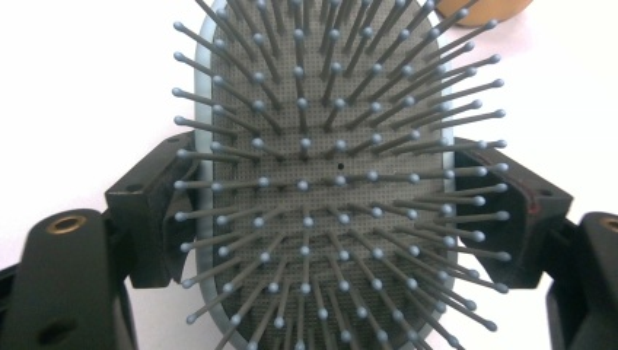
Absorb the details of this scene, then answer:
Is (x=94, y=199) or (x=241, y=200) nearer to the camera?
(x=241, y=200)

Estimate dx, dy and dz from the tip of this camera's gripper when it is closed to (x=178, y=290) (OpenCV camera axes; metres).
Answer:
(-0.064, 0.056, 0.034)

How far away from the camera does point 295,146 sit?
3.50 inches

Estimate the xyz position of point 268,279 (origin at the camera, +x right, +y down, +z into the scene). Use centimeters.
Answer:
(-1.1, 2.8, 8.6)

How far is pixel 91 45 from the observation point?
0.182m

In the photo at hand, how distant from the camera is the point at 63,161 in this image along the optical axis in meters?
0.156

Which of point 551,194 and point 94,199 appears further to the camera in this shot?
point 94,199

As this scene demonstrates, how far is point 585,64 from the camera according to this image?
0.734 ft

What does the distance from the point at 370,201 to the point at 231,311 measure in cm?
4.9

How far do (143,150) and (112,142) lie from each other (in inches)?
0.65

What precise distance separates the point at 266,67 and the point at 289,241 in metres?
0.049

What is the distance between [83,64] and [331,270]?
0.602ft

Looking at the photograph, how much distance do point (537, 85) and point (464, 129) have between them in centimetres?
7.1

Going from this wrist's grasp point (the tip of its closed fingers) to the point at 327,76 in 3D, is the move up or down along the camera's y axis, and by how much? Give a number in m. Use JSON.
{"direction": "up", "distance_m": 0.023}

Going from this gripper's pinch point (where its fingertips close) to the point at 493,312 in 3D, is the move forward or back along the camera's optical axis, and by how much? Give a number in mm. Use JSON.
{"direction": "forward", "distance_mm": 46}

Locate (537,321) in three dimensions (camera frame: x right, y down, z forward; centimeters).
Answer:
(11.2, 7.2, 15.5)

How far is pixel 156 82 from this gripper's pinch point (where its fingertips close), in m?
0.125

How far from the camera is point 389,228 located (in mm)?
90

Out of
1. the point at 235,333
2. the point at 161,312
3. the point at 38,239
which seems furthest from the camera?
the point at 161,312

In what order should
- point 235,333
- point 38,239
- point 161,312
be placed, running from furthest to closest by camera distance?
point 161,312, point 235,333, point 38,239

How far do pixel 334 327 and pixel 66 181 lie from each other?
0.147 m

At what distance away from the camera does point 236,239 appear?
8.6 centimetres

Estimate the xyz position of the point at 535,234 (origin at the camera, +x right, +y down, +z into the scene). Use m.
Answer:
(0.053, 0.014, 0.074)

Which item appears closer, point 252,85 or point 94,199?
point 252,85

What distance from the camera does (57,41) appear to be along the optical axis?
18.0 cm

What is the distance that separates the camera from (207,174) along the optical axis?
8.7 centimetres

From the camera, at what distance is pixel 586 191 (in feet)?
0.607
